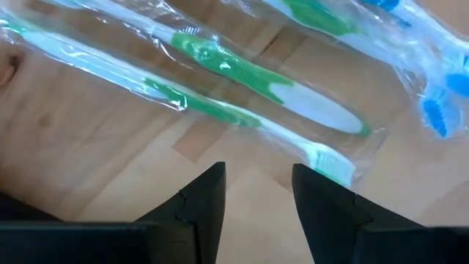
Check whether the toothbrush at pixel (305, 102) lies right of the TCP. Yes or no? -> Yes
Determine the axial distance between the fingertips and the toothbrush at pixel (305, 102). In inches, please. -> 1.3
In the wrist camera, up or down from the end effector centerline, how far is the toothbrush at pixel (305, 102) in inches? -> up: 1.1
